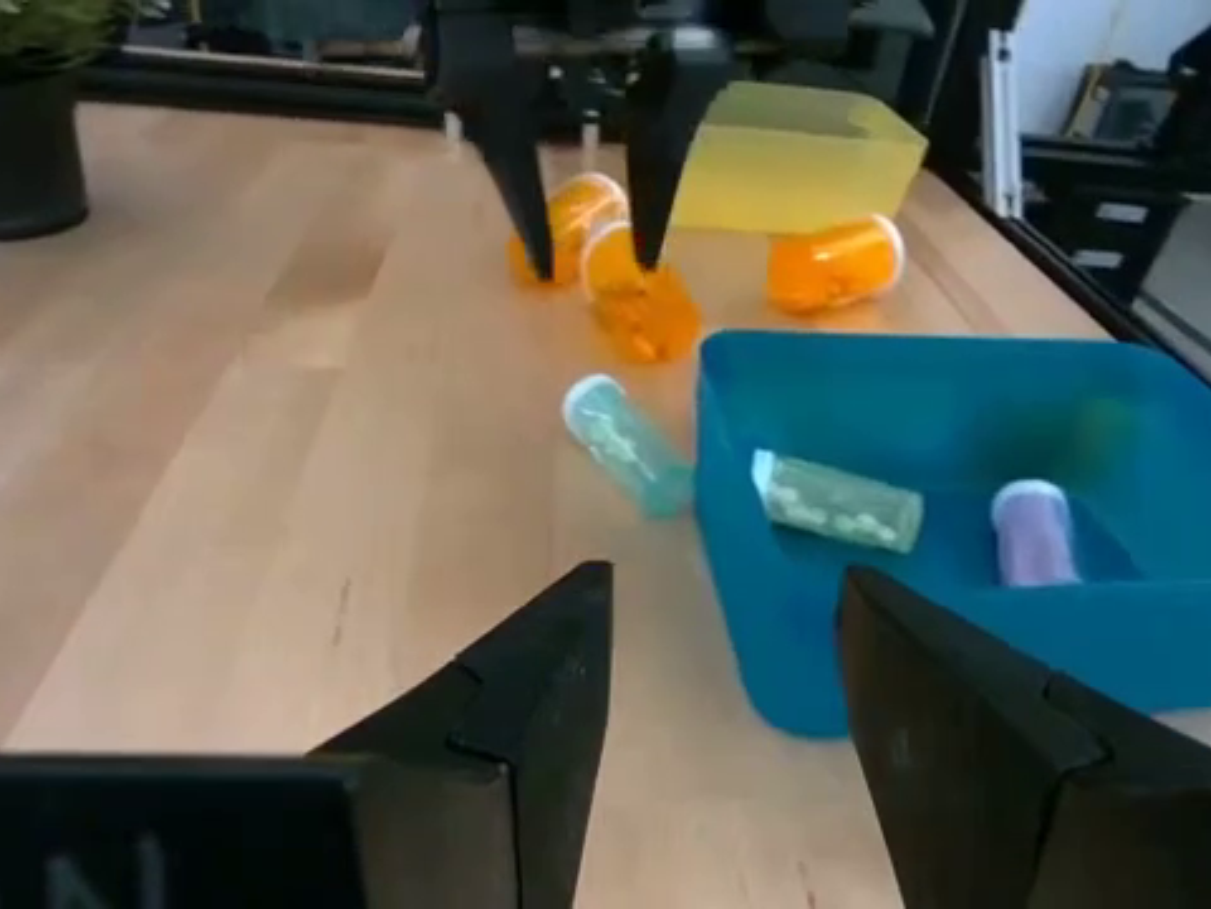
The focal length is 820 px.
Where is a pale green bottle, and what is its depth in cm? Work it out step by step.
Pixel: (833, 496)
Endpoints: (825, 537), (844, 469)
Size in the image = √((844 - 825)² + (537 - 469)²) = 71 px
Real size ≈ 2.6 cm
Depth = focal length · real size / size in the image = 820 · 2.6 / 71 = 30.0 cm
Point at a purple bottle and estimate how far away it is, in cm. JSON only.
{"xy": [1033, 528], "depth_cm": 28.5}
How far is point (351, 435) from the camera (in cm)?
32.4
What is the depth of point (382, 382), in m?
0.36
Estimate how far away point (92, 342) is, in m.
0.35
